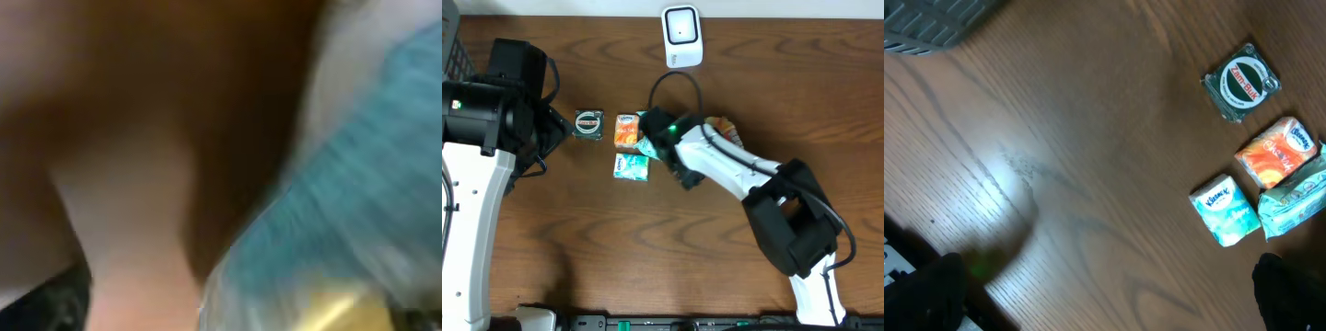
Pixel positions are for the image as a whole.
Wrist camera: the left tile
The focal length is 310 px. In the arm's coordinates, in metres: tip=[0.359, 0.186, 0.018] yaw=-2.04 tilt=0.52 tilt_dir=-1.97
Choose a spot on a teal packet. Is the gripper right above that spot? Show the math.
Teal packet: at (423, 164)
Going straight down, the gripper lands at: (226, 286)
Error right in the image ≈ 0.041 m
Error up in the image ≈ 0.041 m
Image right, in the arm's axes = (cos(yaw), sin(yaw)) = (cos(-2.04), sin(-2.04)) = (-0.452, -0.892)
Image up, in the arm's axes = (-sin(yaw), cos(yaw)) = (0.892, -0.452)
Move = error right * image right + error up * image up = 0.041 * (-0.452, -0.892) + 0.041 * (0.892, -0.452) = (0.018, -0.055) m
New position = tip + move = (0.359, 0.186) + (0.018, -0.055) = (0.377, 0.131) m
Length of the move = sqrt(0.018^2 + (-0.055)^2) = 0.058 m
Lined up (within 0.02 m)? 0.058 >= 0.02, so no
